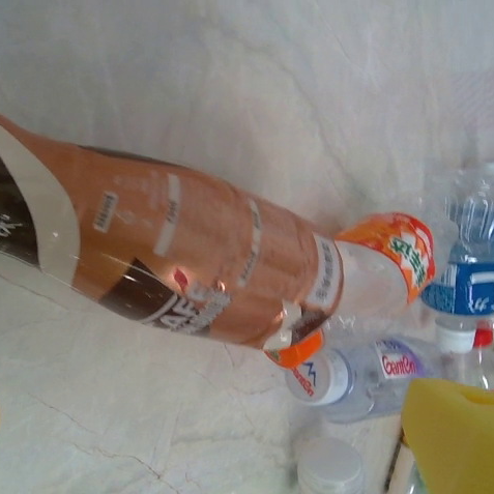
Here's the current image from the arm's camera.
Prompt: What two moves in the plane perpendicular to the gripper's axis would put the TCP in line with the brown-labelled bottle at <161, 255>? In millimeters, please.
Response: It's 10 millimeters left and 21 millimeters up in the gripper's frame.

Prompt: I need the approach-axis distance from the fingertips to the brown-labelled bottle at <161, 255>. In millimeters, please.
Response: 32 millimeters from the fingertips.

